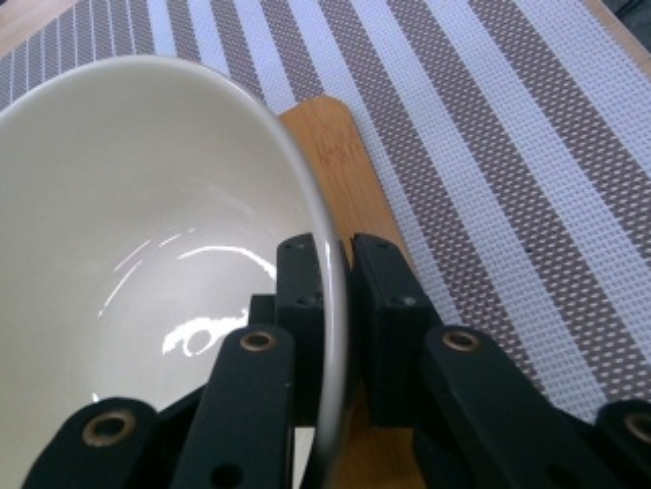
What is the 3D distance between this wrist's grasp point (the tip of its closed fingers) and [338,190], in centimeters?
4.0

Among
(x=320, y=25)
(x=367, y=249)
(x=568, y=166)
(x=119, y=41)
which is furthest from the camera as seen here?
(x=119, y=41)

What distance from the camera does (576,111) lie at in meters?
0.130

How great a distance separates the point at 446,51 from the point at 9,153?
0.153 metres

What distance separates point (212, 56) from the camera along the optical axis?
0.194 m

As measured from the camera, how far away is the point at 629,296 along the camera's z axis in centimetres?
11.2

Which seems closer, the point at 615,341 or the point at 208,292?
the point at 615,341

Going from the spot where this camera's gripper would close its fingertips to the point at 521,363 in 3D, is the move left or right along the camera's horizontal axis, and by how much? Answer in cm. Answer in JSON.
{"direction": "right", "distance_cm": 4.8}

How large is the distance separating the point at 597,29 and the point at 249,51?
12.5 centimetres

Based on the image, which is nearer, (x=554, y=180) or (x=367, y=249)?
(x=367, y=249)

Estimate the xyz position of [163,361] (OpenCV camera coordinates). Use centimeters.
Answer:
(-5.7, 4.1, 15.1)

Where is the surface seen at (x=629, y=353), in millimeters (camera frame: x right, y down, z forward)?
(71, 26, 108)

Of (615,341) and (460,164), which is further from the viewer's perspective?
(460,164)

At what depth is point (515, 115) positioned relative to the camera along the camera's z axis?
136 millimetres

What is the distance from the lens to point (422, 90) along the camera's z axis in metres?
0.151

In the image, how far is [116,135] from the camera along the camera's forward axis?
0.485 ft

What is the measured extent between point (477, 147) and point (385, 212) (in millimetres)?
34

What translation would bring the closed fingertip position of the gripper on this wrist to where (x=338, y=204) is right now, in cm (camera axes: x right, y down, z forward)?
(0.2, -1.9, 3.1)

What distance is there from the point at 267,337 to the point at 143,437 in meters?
0.023

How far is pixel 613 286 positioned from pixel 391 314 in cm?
7.4

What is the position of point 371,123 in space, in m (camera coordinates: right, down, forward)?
(0.015, -0.042, 0.153)

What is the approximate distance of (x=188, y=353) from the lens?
148 millimetres

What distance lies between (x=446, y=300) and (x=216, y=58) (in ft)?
0.474

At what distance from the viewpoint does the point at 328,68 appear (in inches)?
6.62

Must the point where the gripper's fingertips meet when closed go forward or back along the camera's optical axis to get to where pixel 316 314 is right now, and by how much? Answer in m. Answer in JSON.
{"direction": "back", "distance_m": 0.038}

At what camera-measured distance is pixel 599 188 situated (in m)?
0.122

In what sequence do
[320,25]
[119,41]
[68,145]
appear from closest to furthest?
[68,145] → [320,25] → [119,41]
